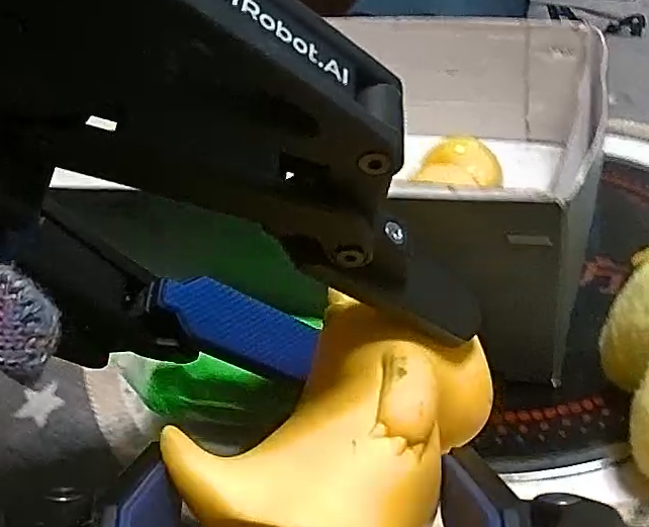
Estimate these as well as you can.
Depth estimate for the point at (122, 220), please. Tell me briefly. Roughly 252 mm from the viewpoint.
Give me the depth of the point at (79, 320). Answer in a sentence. It's 174 mm away.
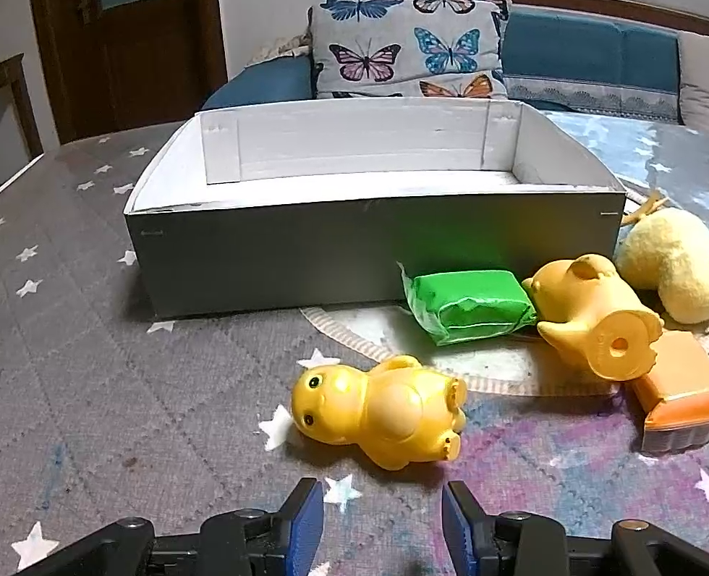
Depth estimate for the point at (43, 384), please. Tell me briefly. Roughly 266 mm from the viewpoint.
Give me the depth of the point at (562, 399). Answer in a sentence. It's 235 mm away.
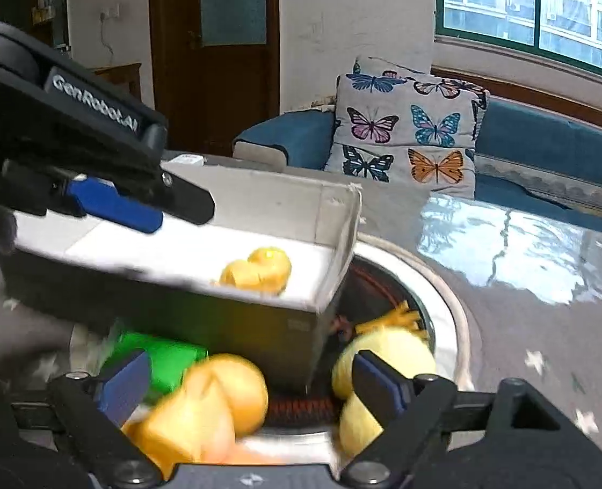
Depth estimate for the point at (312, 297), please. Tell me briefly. Roughly 329 mm from the viewpoint.
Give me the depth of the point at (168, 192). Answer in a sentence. It's 160 mm away.
